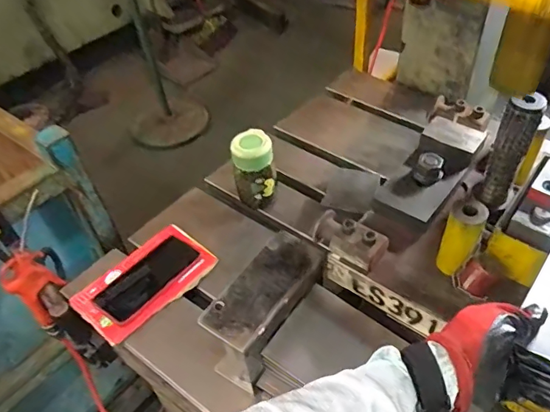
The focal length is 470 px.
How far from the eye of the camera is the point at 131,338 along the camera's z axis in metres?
0.701

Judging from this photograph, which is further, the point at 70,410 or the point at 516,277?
the point at 70,410

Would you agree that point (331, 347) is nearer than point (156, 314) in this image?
Yes

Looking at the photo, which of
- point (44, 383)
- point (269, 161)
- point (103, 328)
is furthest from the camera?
point (44, 383)

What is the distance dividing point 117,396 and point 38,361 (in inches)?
14.93

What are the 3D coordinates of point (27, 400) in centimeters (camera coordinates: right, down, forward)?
(-58.5, 46.6, 115.6)

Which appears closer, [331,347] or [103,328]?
[331,347]

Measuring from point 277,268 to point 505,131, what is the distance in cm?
30.9

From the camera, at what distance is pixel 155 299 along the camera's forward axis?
721 mm

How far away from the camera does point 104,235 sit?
3.763ft

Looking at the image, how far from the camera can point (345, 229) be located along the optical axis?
1.873ft

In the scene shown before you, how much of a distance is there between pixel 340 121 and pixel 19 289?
649 millimetres

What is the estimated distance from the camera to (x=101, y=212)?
3.606ft

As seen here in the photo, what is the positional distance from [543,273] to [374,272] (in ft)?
0.630

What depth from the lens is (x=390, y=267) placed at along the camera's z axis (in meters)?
0.573

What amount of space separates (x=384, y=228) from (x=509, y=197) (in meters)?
0.184

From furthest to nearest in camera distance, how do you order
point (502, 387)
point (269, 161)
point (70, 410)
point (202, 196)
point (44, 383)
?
point (70, 410), point (44, 383), point (202, 196), point (269, 161), point (502, 387)

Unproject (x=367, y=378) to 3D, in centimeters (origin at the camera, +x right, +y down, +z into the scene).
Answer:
(7.0, 13.0, 34.3)

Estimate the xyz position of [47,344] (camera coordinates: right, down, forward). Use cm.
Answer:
(-55.3, 34.2, 119.6)

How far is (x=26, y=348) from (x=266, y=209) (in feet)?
2.289

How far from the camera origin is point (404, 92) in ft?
3.459

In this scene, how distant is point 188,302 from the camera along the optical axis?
2.439 ft

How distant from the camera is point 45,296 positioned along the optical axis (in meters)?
0.736
